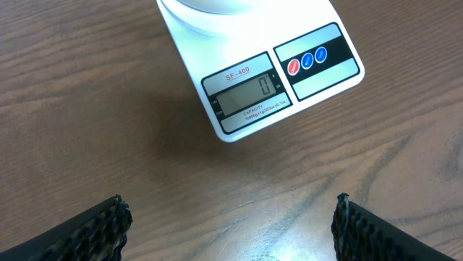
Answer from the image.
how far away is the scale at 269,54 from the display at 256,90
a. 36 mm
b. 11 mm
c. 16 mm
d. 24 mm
a

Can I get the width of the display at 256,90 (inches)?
0.8 in

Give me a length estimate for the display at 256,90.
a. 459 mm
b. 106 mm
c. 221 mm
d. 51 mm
d

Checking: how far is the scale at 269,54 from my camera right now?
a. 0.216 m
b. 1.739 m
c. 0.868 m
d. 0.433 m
a

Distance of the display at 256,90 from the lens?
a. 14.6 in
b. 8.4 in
b

